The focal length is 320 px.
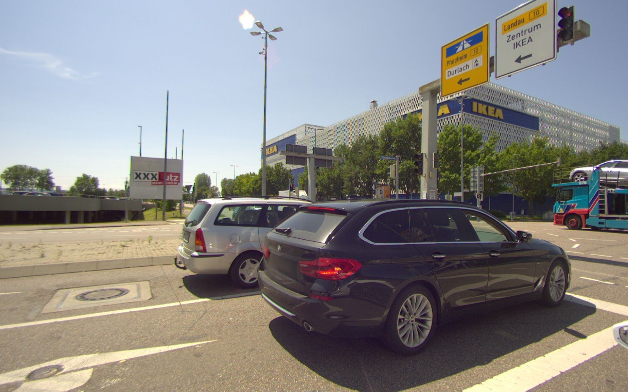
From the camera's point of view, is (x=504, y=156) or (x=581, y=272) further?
(x=504, y=156)

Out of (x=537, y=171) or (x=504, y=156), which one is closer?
(x=537, y=171)

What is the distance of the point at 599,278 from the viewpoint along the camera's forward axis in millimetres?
6124

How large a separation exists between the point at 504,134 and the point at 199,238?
87.2m

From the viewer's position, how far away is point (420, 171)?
12.4 meters

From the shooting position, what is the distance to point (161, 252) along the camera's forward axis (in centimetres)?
748

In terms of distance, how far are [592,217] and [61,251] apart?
83.2 ft

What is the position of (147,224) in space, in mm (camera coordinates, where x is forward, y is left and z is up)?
(21995, 11550, -1743)

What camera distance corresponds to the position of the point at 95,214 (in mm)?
51825

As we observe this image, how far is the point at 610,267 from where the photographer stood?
7.25 metres

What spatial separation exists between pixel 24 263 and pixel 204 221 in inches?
154

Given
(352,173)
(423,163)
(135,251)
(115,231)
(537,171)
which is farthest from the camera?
(352,173)

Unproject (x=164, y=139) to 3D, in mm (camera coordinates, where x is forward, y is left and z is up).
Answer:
(29199, 13829, 5149)

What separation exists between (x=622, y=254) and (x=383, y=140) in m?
58.7

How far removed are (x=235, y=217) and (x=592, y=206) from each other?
2223 centimetres

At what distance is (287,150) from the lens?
28192 millimetres

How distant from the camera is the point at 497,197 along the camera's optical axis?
75.3 m

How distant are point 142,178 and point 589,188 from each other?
37351mm

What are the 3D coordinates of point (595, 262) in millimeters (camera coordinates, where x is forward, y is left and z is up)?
(7670, -6647, -1477)

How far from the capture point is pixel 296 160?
29177 millimetres

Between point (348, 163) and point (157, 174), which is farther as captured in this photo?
point (348, 163)

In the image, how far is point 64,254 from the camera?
711 centimetres

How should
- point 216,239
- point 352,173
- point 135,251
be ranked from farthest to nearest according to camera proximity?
point 352,173
point 135,251
point 216,239
